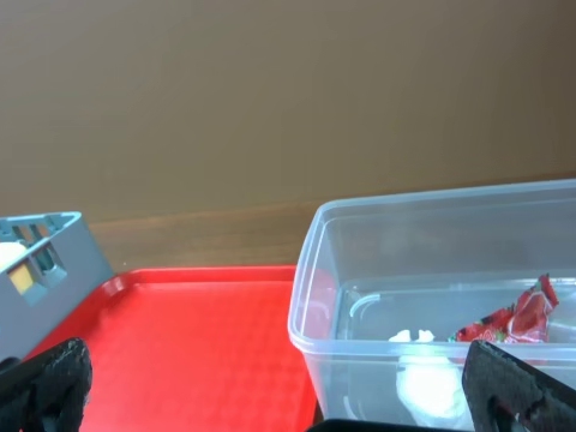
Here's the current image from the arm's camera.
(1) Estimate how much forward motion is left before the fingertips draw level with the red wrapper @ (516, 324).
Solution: about 15.8 cm
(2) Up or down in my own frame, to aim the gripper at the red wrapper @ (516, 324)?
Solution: down
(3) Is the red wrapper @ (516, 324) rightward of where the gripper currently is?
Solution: yep
